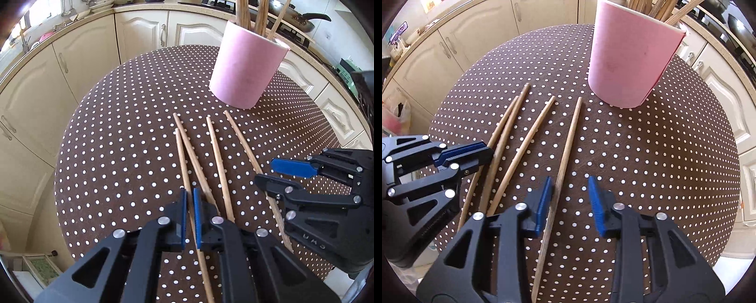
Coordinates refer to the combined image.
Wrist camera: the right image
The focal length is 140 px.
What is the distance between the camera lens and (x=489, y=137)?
143 mm

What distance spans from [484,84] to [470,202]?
16.0cm

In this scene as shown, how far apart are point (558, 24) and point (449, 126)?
944 mm

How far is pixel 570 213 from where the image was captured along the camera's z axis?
0.387 feet

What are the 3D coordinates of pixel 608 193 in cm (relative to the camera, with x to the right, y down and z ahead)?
(2.6, 3.4, 9.1)

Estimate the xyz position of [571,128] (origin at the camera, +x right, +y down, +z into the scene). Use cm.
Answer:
(0.1, -1.6, 14.3)

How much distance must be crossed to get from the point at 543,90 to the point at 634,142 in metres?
0.12

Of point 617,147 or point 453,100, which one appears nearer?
point 617,147

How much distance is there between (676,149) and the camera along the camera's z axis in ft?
0.45

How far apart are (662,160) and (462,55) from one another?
0.97 meters

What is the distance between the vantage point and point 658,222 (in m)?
0.06

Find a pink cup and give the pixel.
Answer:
(629, 62)

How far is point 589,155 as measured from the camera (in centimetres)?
13.6

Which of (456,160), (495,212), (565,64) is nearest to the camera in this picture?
(456,160)

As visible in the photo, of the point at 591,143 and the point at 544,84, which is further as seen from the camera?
the point at 544,84

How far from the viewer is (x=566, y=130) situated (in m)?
0.14

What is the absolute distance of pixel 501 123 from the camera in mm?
145

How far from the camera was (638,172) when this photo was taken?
0.13 meters
